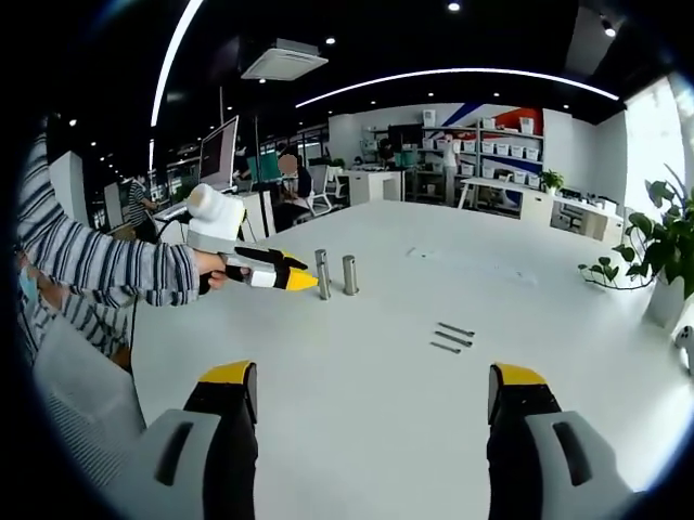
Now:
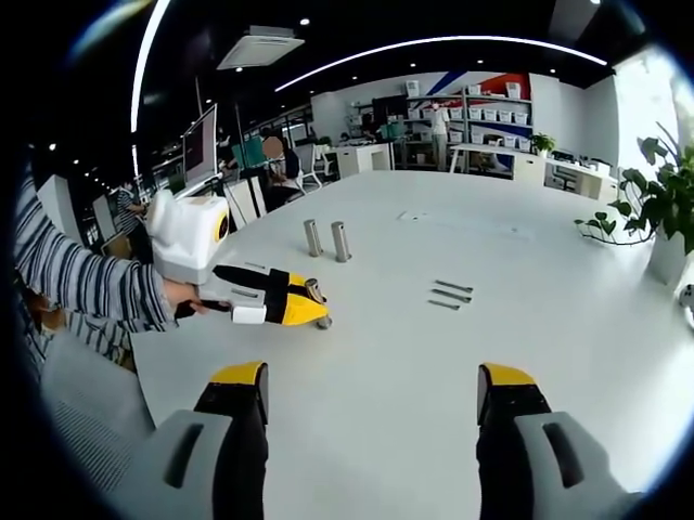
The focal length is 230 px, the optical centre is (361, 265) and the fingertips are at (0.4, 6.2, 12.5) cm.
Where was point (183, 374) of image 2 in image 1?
[175, 377]
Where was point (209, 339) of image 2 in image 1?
[204, 339]
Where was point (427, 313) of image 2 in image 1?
[429, 354]
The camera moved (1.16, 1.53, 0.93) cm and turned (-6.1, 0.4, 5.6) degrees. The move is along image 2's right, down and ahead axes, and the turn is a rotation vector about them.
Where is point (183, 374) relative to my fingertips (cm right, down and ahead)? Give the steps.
In image 1: (175, 377)
Lens distortion: too large to triangulate
Estimated depth ≈ 19.7 cm
Right of the camera ≈ -22.2 cm
Down from the camera ≈ 13.6 cm
From the fingertips = (right, down, depth) - fingertips = (-22.2, 13.6, 19.7) - (0.4, 6.2, 12.5) = (-22.6, 7.4, 7.2) cm
Between the fingers? no
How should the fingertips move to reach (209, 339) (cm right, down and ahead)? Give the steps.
In image 1: (204, 339)
Lens distortion: too large to triangulate
Estimated depth ≈ 24.8 cm
Right of the camera ≈ -20.4 cm
Down from the camera ≈ 10.0 cm
From the fingertips = (right, down, depth) - fingertips = (-20.4, 10.0, 24.8) - (0.4, 6.2, 12.5) = (-20.8, 3.8, 12.3) cm
Between the fingers? no
